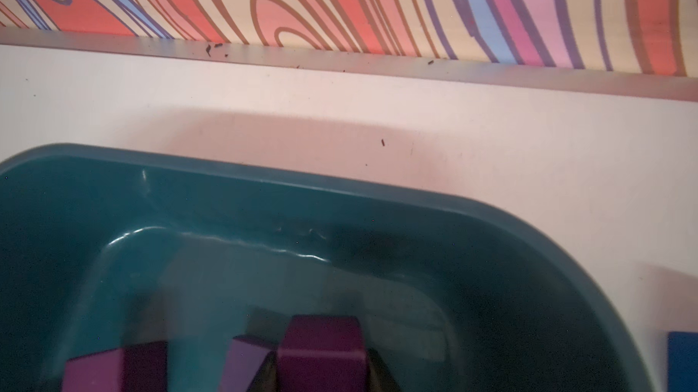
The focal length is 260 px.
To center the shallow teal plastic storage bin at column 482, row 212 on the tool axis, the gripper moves 1.9 in right and 2.2 in up.
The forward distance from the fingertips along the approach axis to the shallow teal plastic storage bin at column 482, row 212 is 0.3 in.
